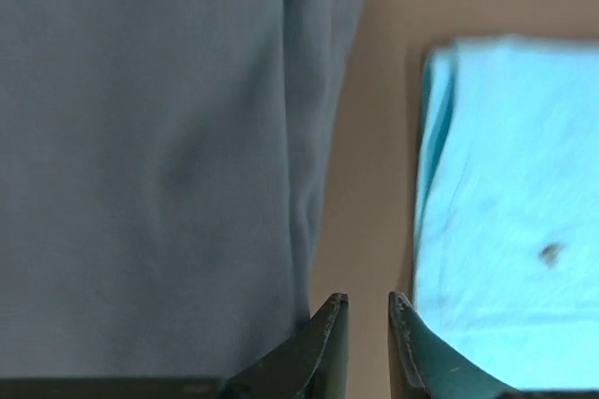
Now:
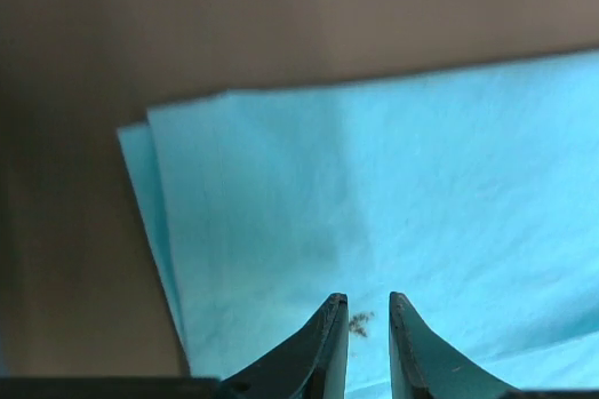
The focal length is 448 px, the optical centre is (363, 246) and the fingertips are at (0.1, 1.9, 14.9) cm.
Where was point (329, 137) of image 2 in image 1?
[571, 87]
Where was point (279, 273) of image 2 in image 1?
[502, 192]
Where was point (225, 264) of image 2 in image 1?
[469, 175]
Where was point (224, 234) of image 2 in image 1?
[474, 149]
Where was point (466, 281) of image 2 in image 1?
out of view
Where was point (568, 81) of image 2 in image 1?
out of view
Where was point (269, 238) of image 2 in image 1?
[503, 160]
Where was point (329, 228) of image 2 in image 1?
[550, 162]
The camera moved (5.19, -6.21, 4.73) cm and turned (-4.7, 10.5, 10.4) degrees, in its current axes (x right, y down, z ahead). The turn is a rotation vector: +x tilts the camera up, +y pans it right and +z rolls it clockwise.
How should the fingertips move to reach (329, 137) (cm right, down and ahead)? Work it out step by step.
Same point in image 1: (571, 87)
Lens distortion: small
With the camera's turn undone = (571, 87) rotated by (4.7, -10.5, -10.4) degrees = (450, 28)
Shift in x = 450 - 329 = 121 px
Pixels from centre = 450 - 363 = 87 px
Depth = (focal length * move right - pixels from centre * move ahead) / shift = (448 * 5.19 - 87 * 4.73) / 121 = (2325.12 - 411.51) / 121 = 1913.61 / 121 = 15.8 cm
Right of the camera = (x - centre x) * depth / focal length = (329 - 363) * 15.8 / 448 = -1.2 cm
Down from the camera = (y - centre y) * depth / focal length = (137 - 246) * 15.8 / 448 = -3.8 cm
Offset = (right, down, depth) - fingertips = (-1.2, -3.8, 15.8) - (0.1, 1.9, 14.9) = (-1.3, -5.7, 0.9) cm
Would closing now pinch that exact spot? no
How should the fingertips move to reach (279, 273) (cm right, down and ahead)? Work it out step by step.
Same point in image 1: (502, 192)
Lens distortion: small
With the camera's turn undone = (502, 192) rotated by (4.7, -10.5, -10.4) degrees = (403, 141)
Shift in y = 141 - 273 = -132 px
Pixels from centre = 141 - 246 = -105 px
Depth = (focal length * move down - pixels from centre * move ahead) / shift = (448 * (-6.21) - (-105) * 4.73) / (-132) = (-2782.08 - (-496.65)) / (-132) = -2285.43 / (-132) = 17.3 cm
Right of the camera = (x - centre x) * depth / focal length = (279 - 363) * 17.3 / 448 = -3.2 cm
Down from the camera = (y - centre y) * depth / focal length = (273 - 246) * 17.3 / 448 = 1.0 cm
Offset = (right, down, depth) - fingertips = (-3.2, 1.0, 17.3) - (0.1, 1.9, 14.9) = (-3.3, -0.9, 2.4) cm
Would closing now pinch that exact spot? no
